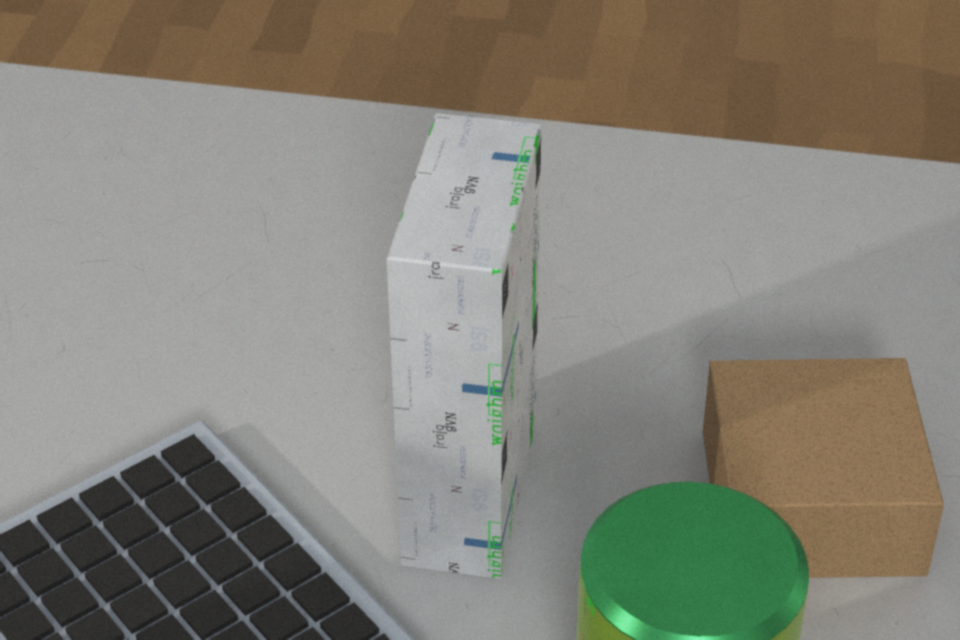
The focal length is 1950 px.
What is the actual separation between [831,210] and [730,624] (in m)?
0.371

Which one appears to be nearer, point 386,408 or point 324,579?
point 324,579

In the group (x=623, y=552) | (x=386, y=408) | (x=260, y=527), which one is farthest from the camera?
(x=386, y=408)

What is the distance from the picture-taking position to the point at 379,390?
847 mm

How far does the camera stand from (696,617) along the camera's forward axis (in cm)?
61.2

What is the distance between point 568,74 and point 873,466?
4.926ft

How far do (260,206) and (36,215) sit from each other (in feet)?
0.352

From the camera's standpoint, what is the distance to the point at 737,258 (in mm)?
911

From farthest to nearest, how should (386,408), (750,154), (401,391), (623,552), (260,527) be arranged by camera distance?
(750,154)
(386,408)
(260,527)
(401,391)
(623,552)

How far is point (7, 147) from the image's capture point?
97.8cm

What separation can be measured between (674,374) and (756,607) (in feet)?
0.814

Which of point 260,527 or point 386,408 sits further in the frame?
point 386,408

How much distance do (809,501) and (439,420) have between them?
0.478 feet

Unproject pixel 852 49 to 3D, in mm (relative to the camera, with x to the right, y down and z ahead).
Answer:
(430, -312, 2250)

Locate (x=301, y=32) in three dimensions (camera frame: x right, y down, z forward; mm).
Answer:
(-209, -336, 2281)

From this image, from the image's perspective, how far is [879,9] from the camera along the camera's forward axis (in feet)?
7.584

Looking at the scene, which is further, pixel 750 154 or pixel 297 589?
pixel 750 154

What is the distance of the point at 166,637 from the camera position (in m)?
0.724

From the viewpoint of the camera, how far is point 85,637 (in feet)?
2.377

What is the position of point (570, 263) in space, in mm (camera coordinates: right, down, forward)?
(42, -26, 909)

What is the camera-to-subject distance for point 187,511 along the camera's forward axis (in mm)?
772

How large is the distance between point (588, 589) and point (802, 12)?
1.776 m

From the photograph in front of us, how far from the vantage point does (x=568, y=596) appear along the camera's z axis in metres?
0.760
